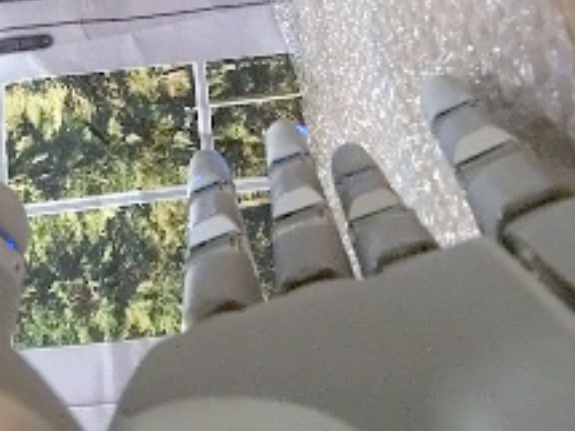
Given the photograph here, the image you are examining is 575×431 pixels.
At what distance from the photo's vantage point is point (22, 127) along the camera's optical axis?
52.5 cm

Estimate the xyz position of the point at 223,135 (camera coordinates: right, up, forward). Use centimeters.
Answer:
(-6.3, 7.1, 55.0)

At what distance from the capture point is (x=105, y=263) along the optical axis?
1.744 feet

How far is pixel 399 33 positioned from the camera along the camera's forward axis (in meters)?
0.26

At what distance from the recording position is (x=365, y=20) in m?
0.29

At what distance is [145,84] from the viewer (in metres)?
0.54

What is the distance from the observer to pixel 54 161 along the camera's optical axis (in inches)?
20.78

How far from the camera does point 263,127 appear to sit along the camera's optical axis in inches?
21.89

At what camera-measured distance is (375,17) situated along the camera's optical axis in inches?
11.03

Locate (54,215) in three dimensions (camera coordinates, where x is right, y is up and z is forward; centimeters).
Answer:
(-21.8, 0.0, 52.8)

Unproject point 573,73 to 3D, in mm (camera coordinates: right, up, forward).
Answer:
(63, 31, 145)

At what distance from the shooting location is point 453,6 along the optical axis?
0.651 feet
